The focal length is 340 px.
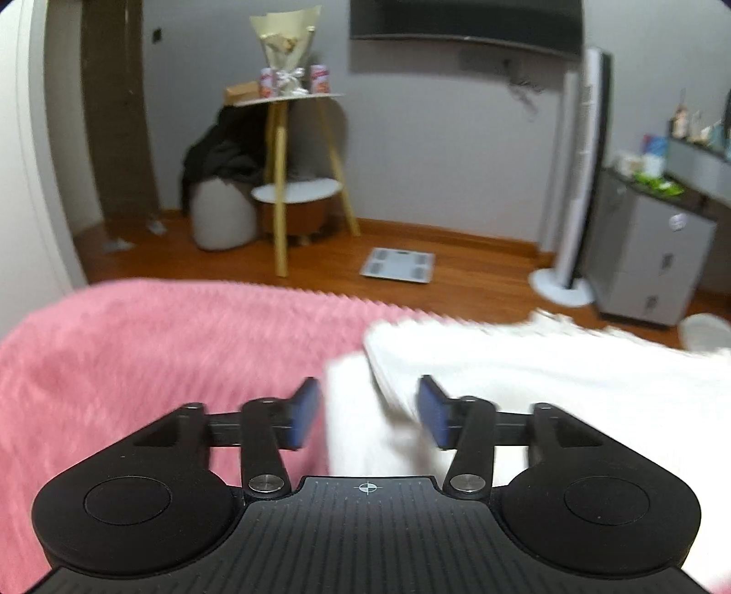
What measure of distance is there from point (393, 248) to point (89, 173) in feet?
8.423

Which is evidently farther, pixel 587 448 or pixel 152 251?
pixel 152 251

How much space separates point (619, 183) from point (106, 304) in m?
1.358

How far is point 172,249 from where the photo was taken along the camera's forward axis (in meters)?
1.590

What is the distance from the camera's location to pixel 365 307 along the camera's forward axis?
304 mm

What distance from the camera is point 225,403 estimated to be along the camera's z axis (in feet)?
0.698

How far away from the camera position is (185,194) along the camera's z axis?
1.362 metres

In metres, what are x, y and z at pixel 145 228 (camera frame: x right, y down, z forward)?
(-1.482, -0.504, 1.908)

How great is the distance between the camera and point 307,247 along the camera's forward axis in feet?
4.898

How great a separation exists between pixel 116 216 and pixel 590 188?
3.035 meters

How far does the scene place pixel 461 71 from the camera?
109.8 cm

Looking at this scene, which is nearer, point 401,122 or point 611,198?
point 611,198

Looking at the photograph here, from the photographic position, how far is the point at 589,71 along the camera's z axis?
73.3cm

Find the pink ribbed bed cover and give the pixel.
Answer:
(160, 357)

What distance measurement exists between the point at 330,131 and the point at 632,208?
3.868 feet

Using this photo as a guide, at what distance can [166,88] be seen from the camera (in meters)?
1.474

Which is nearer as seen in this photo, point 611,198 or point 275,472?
point 275,472

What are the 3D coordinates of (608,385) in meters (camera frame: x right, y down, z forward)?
(0.167, 0.057, 0.186)
